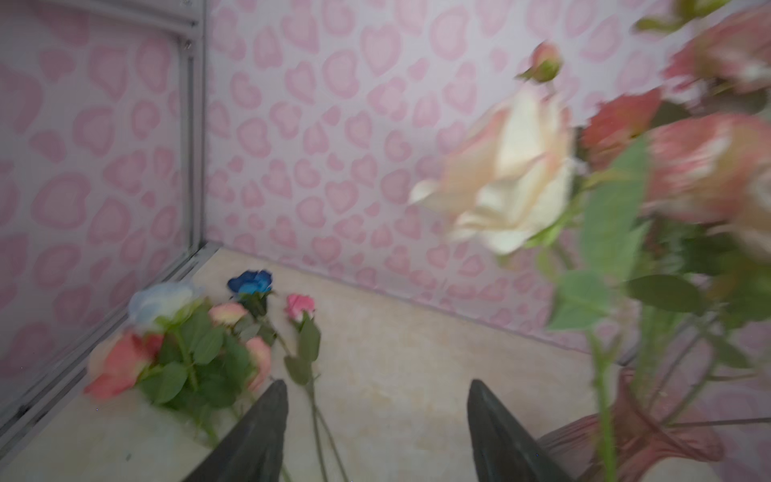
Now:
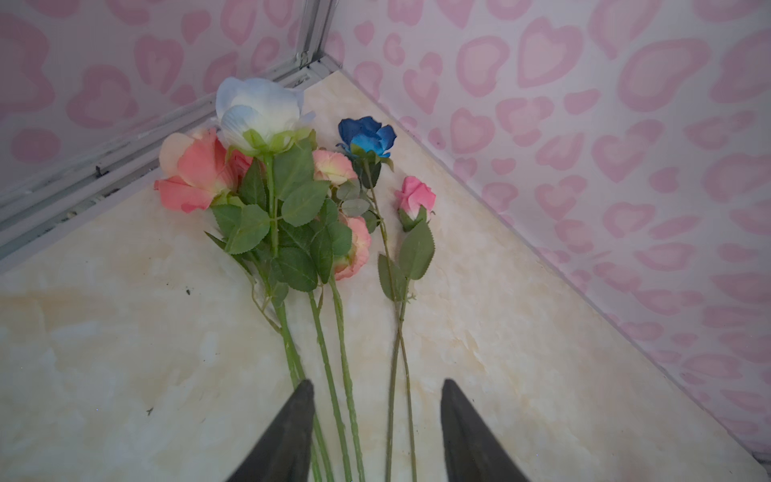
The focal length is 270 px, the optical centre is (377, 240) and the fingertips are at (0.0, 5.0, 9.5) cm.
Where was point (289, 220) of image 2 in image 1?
[200, 362]
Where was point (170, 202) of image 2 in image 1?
[101, 395]
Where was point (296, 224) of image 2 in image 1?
[207, 362]
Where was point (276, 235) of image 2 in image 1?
[193, 377]
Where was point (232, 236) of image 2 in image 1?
[158, 392]
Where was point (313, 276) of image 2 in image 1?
[230, 392]
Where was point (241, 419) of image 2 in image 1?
out of view
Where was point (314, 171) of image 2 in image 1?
[212, 322]
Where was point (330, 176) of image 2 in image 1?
[226, 320]
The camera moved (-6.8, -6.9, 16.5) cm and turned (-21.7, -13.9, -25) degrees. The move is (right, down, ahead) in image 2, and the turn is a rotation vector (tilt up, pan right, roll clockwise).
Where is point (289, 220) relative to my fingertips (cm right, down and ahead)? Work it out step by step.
Same point in image 1: (200, 362)
Lens distortion: small, but non-square pixels can throw off triangulation
Depth ≈ 25.0 cm
Right of the camera ≈ -8.1 cm
Down from the camera ≈ -1.7 cm
Offset = (right, down, depth) − fingertips = (-8.1, -1.7, 25.0) − (0.0, 5.0, 9.5) = (-8.1, -6.7, 15.5) cm
Between the fingers? no
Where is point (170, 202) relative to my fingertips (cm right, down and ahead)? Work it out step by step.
Same point in image 1: (101, 395)
Lens distortion: small
With the camera's turn undone = (101, 395) rotated by (21.7, 13.9, 25) degrees = (209, 180)
Disparity in x = 209 − 170 = 39 px
Pixels from centre = 209 − 377 = -168 px
Depth = (focal length × move right − pixels from centre × move ahead) ÷ disparity = (270 × (-6.8) − (-168) × 16.5) ÷ 39 = (-1836 − (-2772)) ÷ 39 = 936 ÷ 39 = 24.0 cm
Right of the camera ≈ -18.4 cm
Down from the camera ≈ -3.1 cm
Offset = (right, down, depth) − fingertips = (-18.4, -3.1, 24.0) − (0.0, 5.0, 9.5) = (-18.4, -8.1, 14.5) cm
Between the fingers? no
